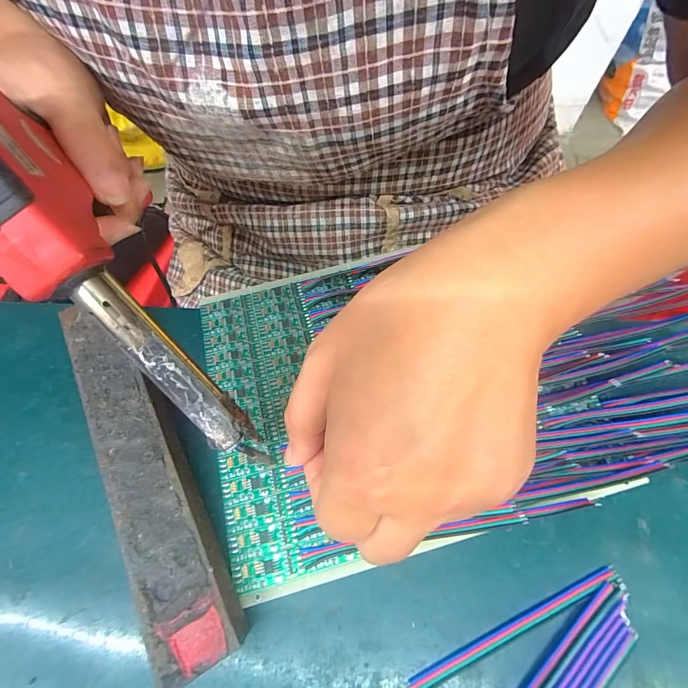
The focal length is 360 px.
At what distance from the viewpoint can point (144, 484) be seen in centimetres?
15.7

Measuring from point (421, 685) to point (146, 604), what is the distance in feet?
0.368

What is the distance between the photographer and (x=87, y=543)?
164 mm

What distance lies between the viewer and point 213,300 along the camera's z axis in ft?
0.735

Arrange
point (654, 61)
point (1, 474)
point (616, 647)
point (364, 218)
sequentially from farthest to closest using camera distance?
1. point (654, 61)
2. point (364, 218)
3. point (1, 474)
4. point (616, 647)

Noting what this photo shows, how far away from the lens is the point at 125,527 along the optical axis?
15.0 cm

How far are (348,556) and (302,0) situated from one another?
216mm

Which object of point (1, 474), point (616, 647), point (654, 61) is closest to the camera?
point (616, 647)

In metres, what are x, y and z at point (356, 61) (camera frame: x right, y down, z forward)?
(0.005, -0.109, 0.138)

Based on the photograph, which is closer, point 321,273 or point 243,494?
point 243,494

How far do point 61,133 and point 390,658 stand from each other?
0.257m

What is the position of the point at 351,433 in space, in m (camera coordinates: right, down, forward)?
(0.002, 0.027, 0.108)

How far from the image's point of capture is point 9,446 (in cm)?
18.3

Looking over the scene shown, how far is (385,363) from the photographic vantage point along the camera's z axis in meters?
0.112

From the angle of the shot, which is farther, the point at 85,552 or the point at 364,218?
the point at 364,218

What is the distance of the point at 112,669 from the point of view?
5.61 inches

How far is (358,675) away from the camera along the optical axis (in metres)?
0.143

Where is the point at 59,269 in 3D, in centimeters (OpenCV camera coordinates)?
(-9.3, -2.4, 11.3)

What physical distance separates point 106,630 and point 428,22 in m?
0.270

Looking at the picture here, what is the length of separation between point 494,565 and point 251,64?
0.233m

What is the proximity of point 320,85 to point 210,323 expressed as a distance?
0.136m

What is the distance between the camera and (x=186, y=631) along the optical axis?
133mm
